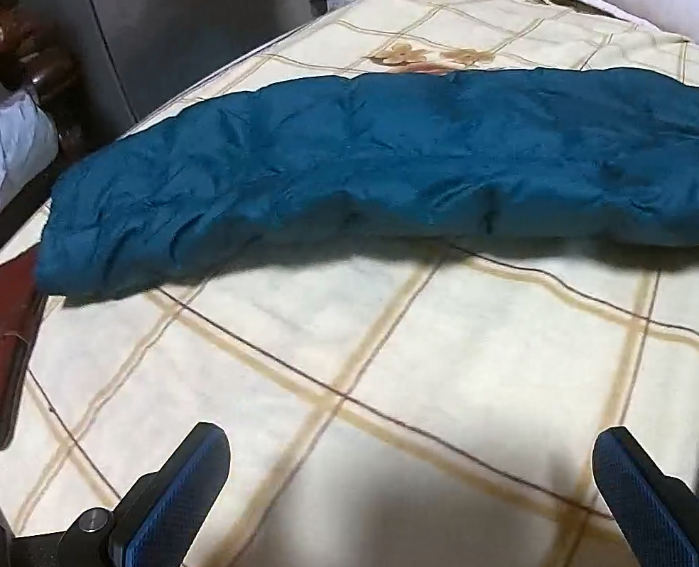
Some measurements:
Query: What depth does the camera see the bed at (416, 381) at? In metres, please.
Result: 0.172
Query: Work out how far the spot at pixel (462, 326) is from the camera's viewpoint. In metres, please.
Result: 0.185
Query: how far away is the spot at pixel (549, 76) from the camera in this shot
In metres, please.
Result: 0.240
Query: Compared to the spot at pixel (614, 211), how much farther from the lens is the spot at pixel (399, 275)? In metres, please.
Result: 0.050
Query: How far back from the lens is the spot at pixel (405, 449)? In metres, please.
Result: 0.153
